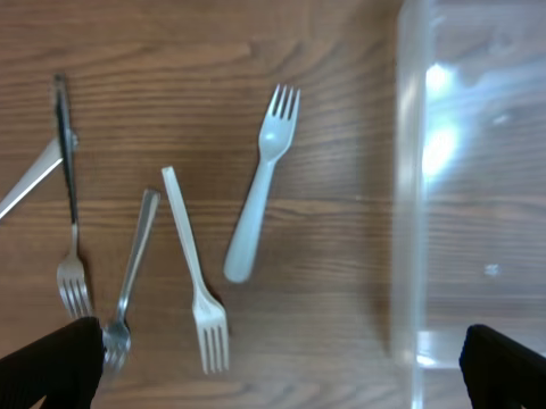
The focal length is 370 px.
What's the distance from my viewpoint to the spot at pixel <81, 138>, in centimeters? 30.5 centimeters.
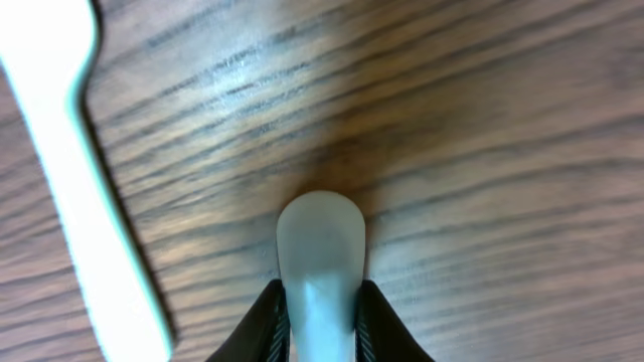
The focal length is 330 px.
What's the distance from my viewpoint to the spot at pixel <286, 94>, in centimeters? 7.6 centimeters.
